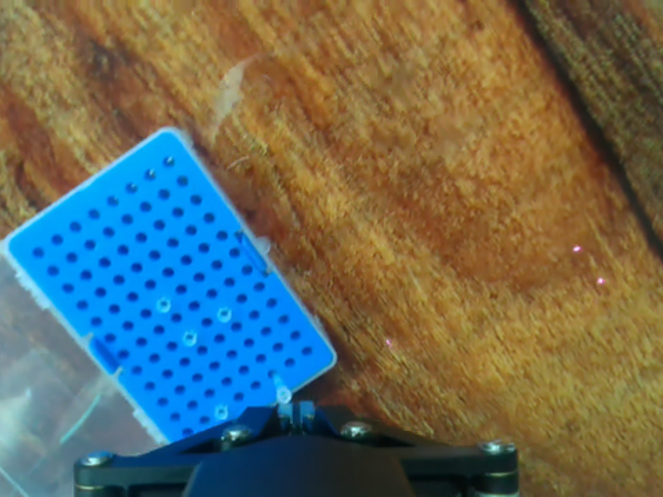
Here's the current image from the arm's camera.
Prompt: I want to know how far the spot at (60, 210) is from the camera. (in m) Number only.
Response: 0.239

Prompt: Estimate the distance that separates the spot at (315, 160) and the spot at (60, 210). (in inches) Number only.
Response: 4.3

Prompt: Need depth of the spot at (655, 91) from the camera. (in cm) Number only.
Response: 29.2

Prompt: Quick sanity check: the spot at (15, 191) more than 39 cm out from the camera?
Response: no

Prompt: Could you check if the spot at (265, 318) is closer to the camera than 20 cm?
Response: no

